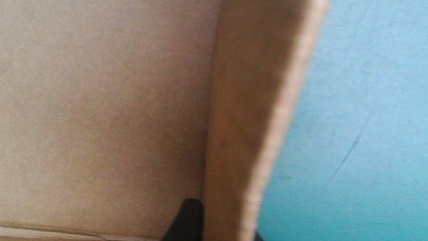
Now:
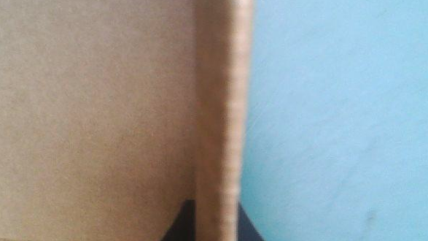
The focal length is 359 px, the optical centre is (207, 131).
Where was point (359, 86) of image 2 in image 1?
out of view
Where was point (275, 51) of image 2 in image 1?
out of view
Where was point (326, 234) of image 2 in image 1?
[424, 121]
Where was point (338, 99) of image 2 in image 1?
out of view
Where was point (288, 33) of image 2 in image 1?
out of view
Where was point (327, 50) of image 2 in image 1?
out of view
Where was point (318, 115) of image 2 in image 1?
out of view
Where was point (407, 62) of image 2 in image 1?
out of view
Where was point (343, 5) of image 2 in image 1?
out of view
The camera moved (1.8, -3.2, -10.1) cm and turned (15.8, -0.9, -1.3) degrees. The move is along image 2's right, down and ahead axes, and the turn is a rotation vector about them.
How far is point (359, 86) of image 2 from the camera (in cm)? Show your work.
In image 1: out of view, so can't triangulate
Estimated depth ≈ 25.8 cm
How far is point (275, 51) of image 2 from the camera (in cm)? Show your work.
In image 1: out of view, so can't triangulate
Estimated depth ≈ 25.9 cm
